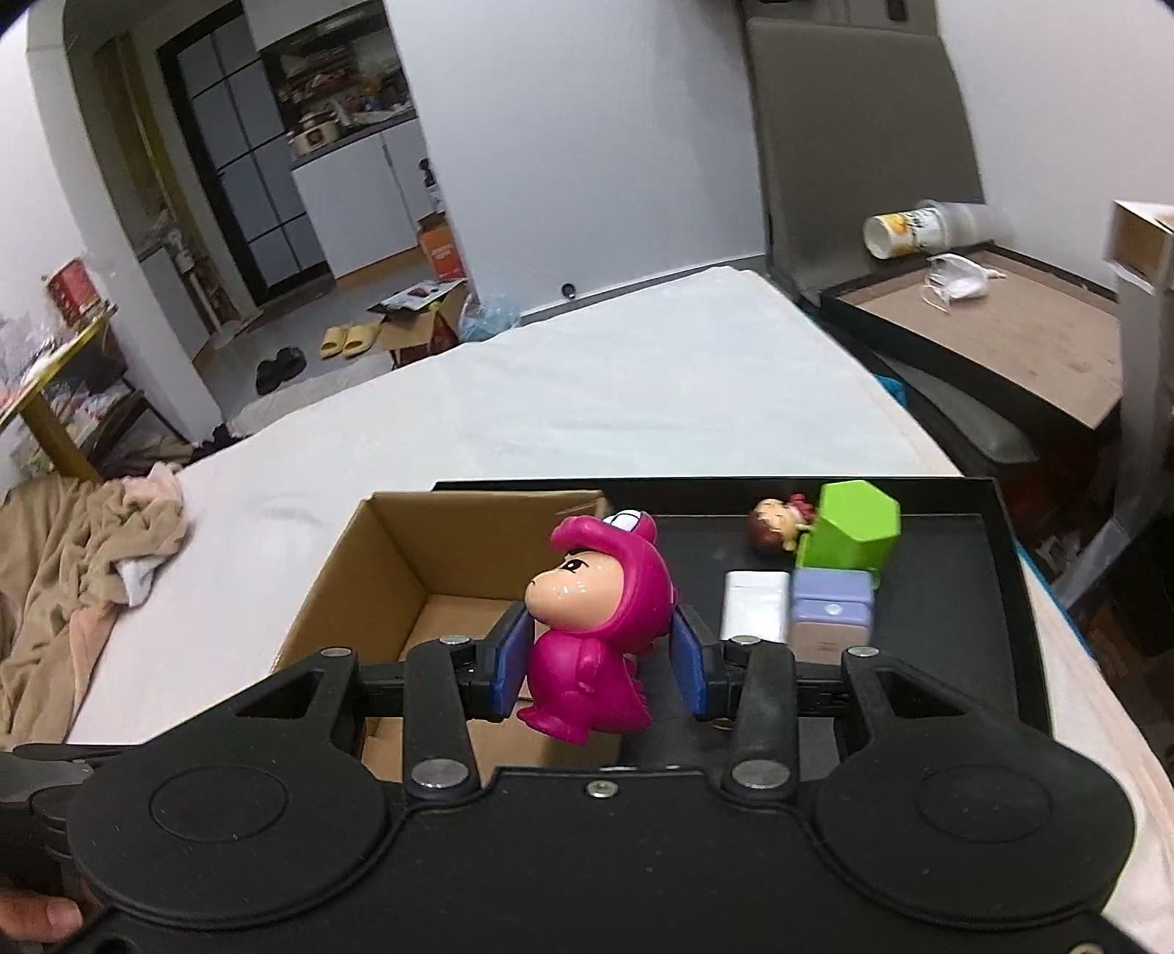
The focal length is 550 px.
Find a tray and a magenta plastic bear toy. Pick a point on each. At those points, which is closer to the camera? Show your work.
Tray: at (952, 597), depth ≈ 27.3 cm
Magenta plastic bear toy: at (605, 604), depth ≈ 12.2 cm
Depths: 12.2 < 27.3
Answer: magenta plastic bear toy
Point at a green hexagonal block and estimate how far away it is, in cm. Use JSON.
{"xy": [858, 525], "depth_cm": 26.6}
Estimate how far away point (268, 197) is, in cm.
234.5
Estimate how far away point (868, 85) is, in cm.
54.9
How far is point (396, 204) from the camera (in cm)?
219.1
